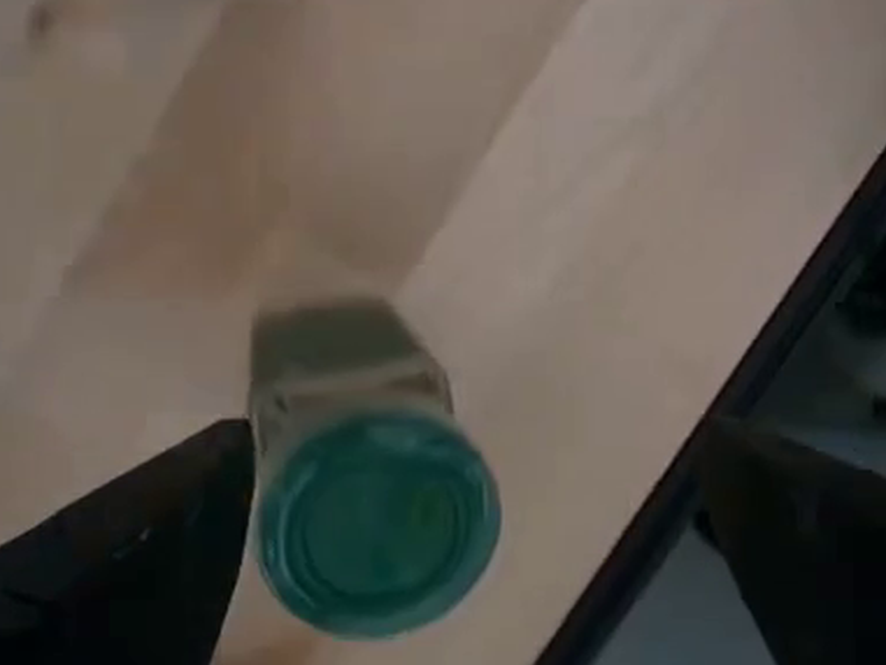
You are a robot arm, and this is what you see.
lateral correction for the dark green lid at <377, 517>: left
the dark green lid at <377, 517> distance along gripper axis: 2.1cm
